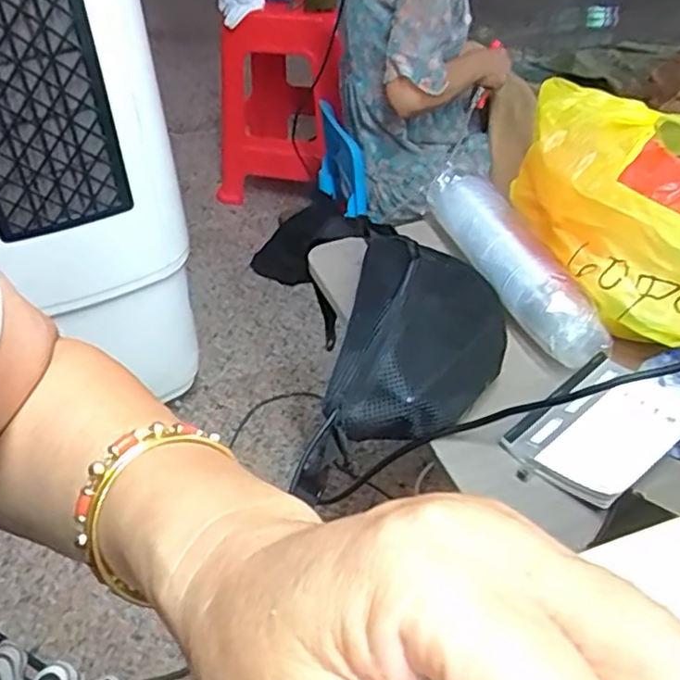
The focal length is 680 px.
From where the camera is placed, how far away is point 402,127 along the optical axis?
118.2 centimetres

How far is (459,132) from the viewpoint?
1.293 meters

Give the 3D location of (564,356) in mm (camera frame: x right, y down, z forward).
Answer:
(200, 14, 602)

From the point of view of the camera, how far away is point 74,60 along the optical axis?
81.2cm

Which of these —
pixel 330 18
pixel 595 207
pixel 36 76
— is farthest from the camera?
pixel 330 18

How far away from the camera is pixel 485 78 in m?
1.204

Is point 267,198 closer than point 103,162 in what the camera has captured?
No

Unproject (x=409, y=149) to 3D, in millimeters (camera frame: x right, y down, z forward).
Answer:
(124, -342, 1213)

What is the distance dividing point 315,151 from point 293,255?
33.1 cm

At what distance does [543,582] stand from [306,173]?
1.561 metres

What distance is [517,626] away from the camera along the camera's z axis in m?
0.116

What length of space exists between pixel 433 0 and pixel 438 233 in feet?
1.456

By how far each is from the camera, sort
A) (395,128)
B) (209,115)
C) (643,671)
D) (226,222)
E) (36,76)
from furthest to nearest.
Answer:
(209,115) > (226,222) > (395,128) > (36,76) > (643,671)

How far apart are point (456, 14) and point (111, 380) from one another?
103.9cm

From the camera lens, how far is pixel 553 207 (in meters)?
0.603

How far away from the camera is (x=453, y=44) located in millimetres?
1091

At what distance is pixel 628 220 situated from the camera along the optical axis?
1.826 ft

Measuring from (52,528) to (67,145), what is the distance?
72.6cm

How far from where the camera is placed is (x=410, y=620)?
119mm

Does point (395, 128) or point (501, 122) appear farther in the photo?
point (501, 122)

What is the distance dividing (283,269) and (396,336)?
1.037 metres

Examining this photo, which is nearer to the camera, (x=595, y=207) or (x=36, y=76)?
(x=595, y=207)

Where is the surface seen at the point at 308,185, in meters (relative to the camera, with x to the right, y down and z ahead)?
(-0.083, -0.411, 1.799)
